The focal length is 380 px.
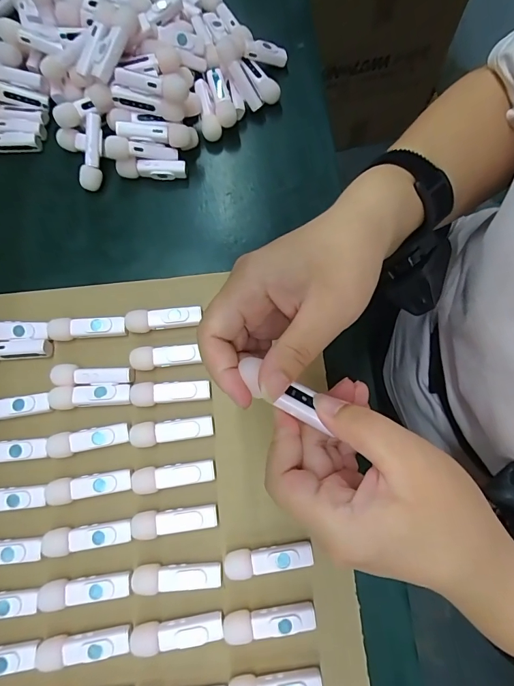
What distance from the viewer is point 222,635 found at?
272mm

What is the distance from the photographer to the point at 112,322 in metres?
0.33

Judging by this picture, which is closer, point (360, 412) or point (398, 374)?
point (360, 412)

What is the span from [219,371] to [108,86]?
310mm

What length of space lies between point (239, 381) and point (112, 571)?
0.20 m

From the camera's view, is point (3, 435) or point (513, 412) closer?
point (513, 412)

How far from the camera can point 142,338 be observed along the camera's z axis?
1.097ft

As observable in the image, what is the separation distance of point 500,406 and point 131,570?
0.933ft

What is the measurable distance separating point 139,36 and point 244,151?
0.449ft

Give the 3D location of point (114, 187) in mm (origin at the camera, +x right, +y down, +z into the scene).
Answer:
(-138, -150, 373)

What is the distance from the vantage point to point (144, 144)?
353 mm

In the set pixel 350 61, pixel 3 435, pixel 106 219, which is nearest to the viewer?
pixel 3 435

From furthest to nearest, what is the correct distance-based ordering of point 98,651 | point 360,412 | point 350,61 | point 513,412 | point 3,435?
point 350,61 → point 3,435 → point 98,651 → point 513,412 → point 360,412

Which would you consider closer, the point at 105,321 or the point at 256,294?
the point at 256,294

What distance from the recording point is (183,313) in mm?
328

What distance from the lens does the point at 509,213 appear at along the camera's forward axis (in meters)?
0.23

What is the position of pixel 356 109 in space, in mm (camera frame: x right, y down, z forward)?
(263, -618, 1018)

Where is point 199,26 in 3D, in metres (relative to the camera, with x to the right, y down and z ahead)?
(-0.060, -0.329, 0.401)

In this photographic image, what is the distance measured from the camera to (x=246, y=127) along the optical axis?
393mm

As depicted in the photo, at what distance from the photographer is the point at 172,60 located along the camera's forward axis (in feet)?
1.21

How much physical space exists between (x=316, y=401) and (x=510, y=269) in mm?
141

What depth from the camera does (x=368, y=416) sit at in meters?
0.18

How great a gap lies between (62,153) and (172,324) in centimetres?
21.4
